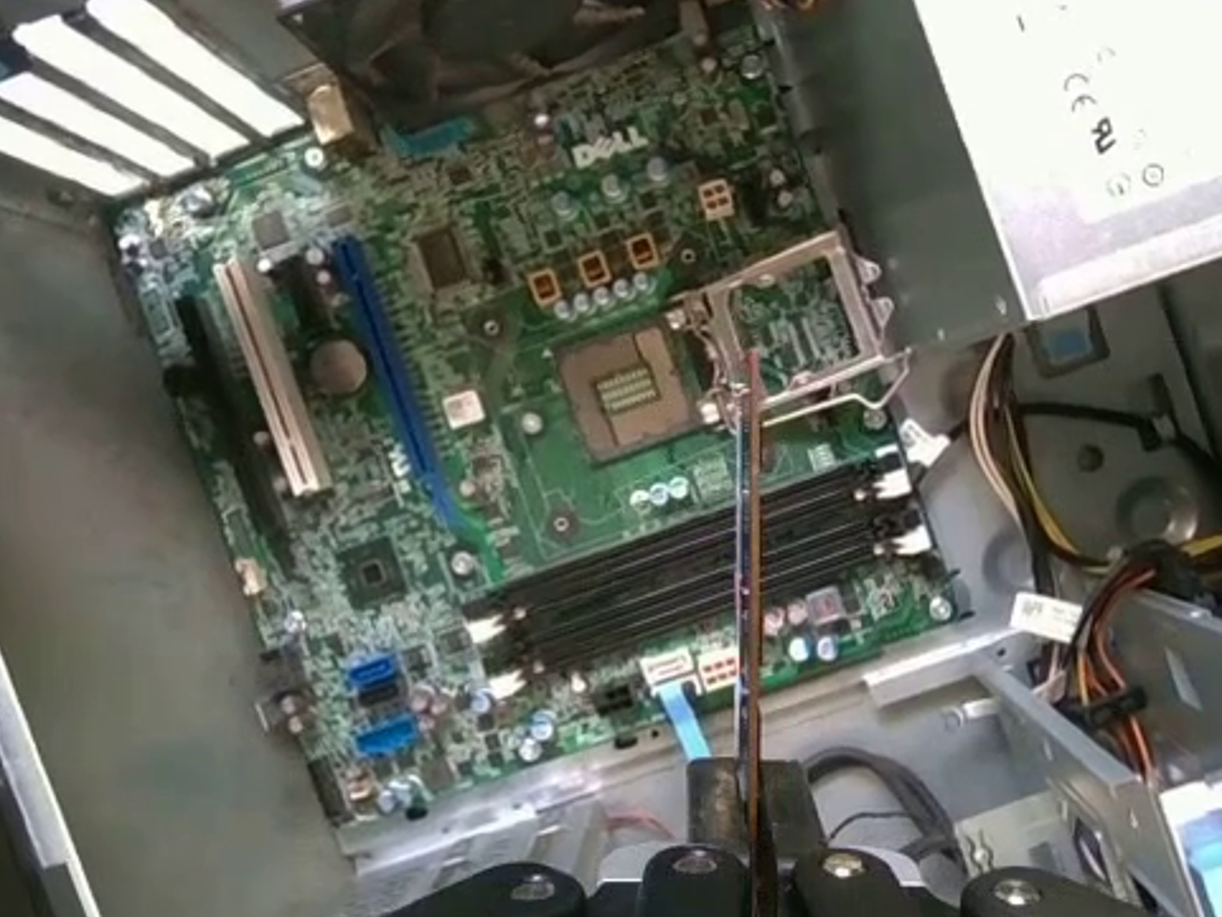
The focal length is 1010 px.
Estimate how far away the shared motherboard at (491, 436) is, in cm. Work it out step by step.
Physical span ≈ 24.5 cm
Edges: (223, 518), (882, 319)
Apparent span = √((882 − 223)² + (518 − 319)²) = 688 px
Distance from the camera = focal length × physical span ÷ apparent span = 1010 × 24.5 ÷ 688 = 36.0 cm
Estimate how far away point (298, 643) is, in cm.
36.6
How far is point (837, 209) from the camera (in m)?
0.361
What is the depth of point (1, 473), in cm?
27.2
